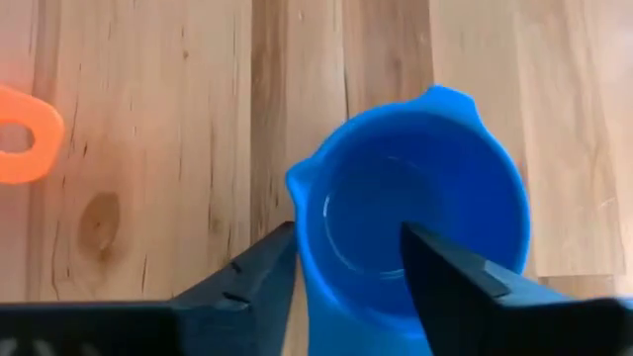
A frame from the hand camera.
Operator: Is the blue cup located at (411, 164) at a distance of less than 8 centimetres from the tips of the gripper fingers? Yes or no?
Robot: Yes.
